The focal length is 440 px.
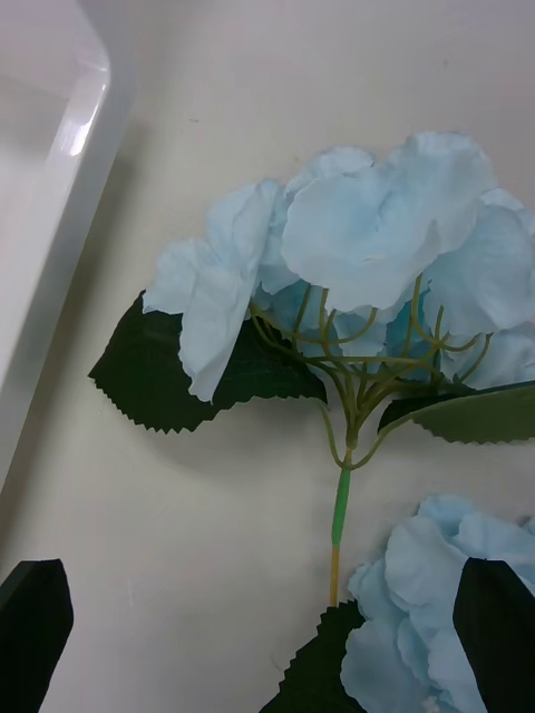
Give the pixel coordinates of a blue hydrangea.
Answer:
[369, 245]

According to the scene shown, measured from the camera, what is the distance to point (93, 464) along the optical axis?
196 mm

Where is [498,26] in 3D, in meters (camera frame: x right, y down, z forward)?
(0.120, -0.170, 0.221)

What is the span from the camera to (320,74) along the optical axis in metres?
0.211

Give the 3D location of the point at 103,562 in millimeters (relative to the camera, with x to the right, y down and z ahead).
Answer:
(-73, 93, 196)

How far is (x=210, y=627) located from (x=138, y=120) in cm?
23.8

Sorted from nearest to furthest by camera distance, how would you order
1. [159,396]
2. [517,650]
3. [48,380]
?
[517,650] < [159,396] < [48,380]

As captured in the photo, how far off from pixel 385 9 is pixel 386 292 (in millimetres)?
177

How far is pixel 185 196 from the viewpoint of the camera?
203 mm

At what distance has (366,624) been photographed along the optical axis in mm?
173

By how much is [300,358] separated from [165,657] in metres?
0.152

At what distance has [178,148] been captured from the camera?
203mm

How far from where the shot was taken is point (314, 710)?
16.0cm

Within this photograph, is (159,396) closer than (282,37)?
Yes

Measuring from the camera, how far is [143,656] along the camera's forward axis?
0.197 m

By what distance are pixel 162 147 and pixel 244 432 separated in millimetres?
139

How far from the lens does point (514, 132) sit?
221mm

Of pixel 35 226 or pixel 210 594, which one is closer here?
pixel 35 226
